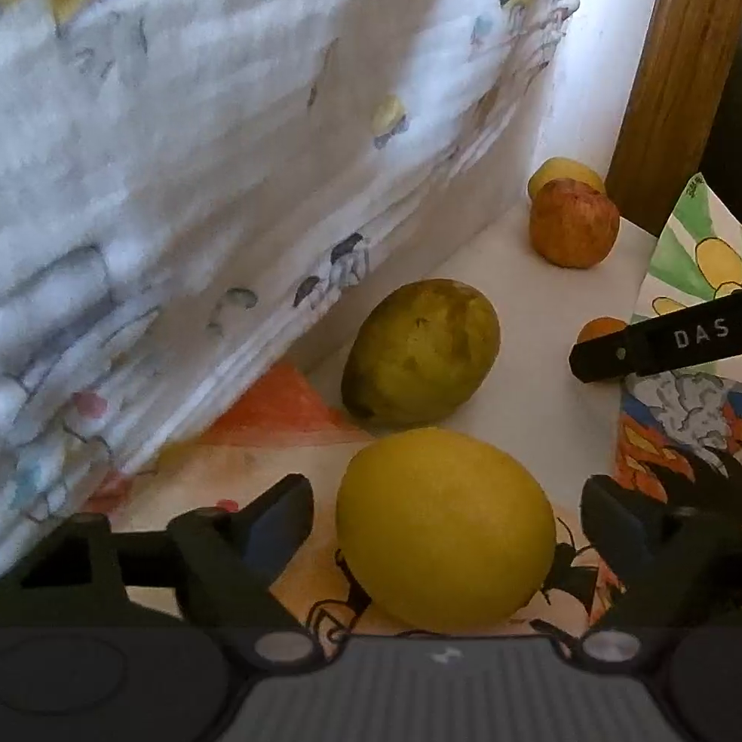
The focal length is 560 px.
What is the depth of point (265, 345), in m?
0.154
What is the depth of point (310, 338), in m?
0.209
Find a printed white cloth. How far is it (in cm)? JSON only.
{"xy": [156, 85], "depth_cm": 7.0}
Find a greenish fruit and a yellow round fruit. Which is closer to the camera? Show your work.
Greenish fruit: at (424, 351), depth: about 19.7 cm
Yellow round fruit: at (445, 528), depth: about 12.6 cm
Depths: 12.6 < 19.7
Answer: yellow round fruit
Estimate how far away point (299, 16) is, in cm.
9.1
